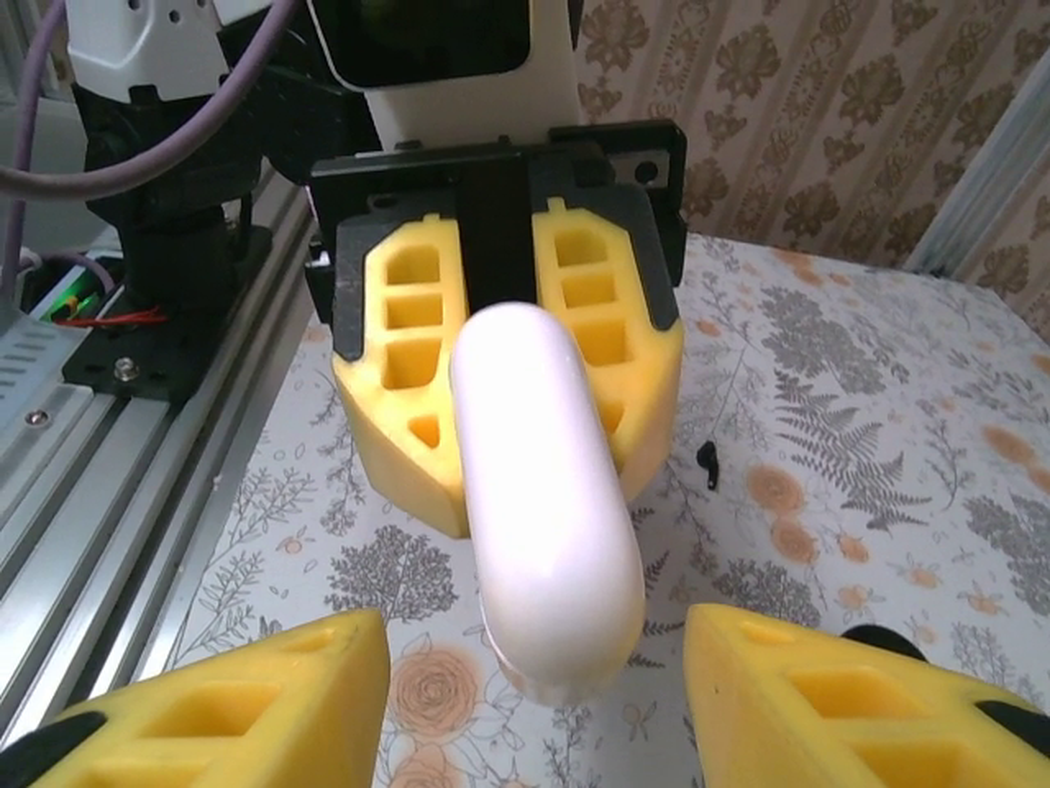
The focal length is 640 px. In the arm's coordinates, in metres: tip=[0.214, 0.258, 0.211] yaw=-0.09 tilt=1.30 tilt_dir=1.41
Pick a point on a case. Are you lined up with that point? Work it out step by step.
Case: pixel (542, 491)
Going straight down, the gripper lands at: (537, 637)
Gap right in the image ≈ -0.005 m
Gap up in the image ≈ 0.010 m
Image right, in the arm's axes = (cos(yaw), sin(yaw)) = (cos(-0.09), sin(-0.09)) = (0.996, -0.090)
Image up, in the arm's axes = (-sin(yaw), cos(yaw)) = (0.090, 0.996)
Move = gap right × image right + gap up × image up = -0.005 × (0.996, -0.090) + 0.010 × (0.090, 0.996) = (-0.004, 0.010) m
Goal = tip + move = (0.214, 0.258) + (-0.004, 0.010) = (0.210, 0.268) m
Length of the move = √((-0.004)² + 0.010²) = 0.011 m
Lined up (within 0.02 m)? 0.011 < 0.02, so yes
